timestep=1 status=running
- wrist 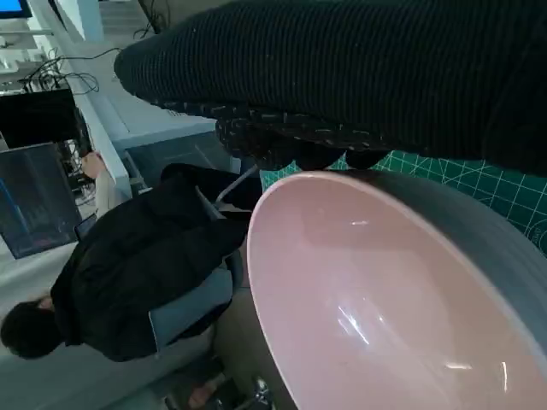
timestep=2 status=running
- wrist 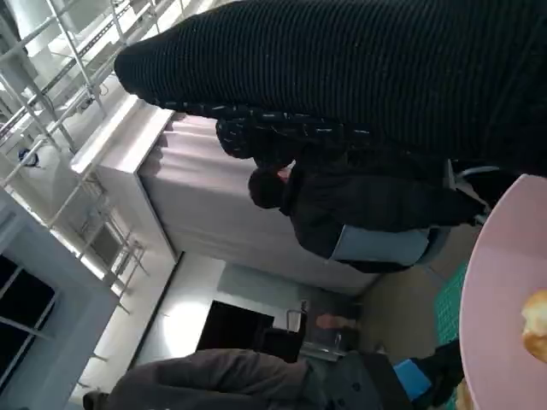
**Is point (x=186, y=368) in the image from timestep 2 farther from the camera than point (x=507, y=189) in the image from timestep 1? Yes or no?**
Yes

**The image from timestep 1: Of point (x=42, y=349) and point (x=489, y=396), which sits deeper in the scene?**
point (x=42, y=349)

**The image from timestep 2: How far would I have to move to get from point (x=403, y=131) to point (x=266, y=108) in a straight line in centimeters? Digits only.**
2.6

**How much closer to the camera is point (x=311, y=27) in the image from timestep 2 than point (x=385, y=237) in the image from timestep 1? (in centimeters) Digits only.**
10.0

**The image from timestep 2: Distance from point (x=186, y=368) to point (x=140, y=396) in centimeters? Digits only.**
11.3

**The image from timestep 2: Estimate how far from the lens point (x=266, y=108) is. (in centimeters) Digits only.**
6.8

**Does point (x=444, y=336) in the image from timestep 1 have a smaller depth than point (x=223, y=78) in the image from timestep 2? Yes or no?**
No

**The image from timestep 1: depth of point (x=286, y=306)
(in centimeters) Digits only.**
18.6

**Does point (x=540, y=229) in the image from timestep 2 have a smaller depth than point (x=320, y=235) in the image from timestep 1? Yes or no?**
No

